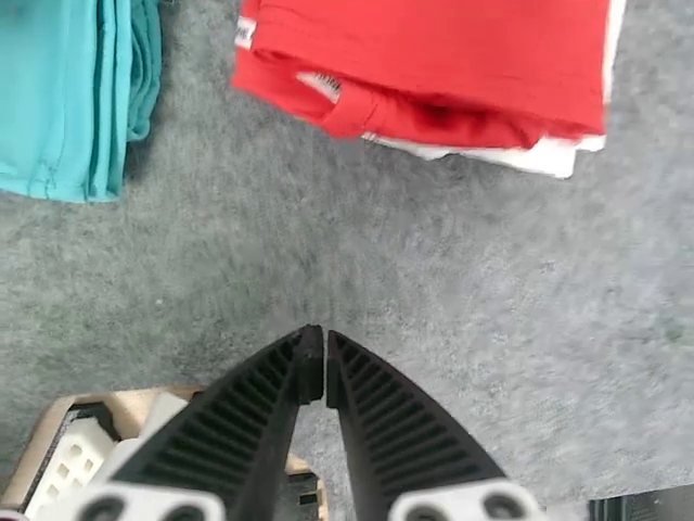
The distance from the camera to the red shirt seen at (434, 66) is 18 centimetres.
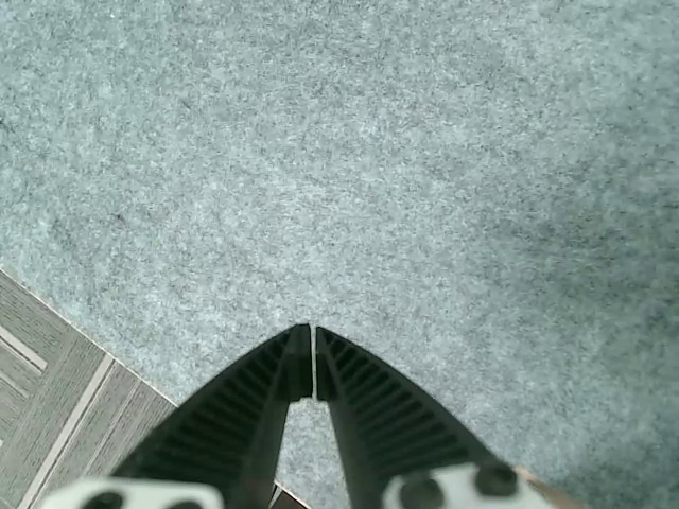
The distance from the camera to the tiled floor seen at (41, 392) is 56 centimetres.
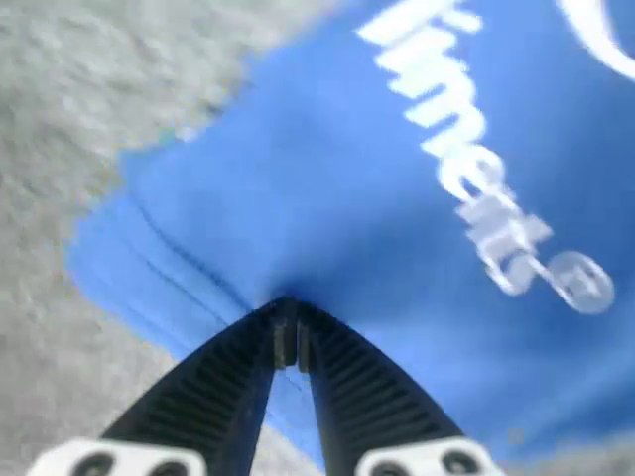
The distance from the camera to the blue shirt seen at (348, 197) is 14 centimetres.
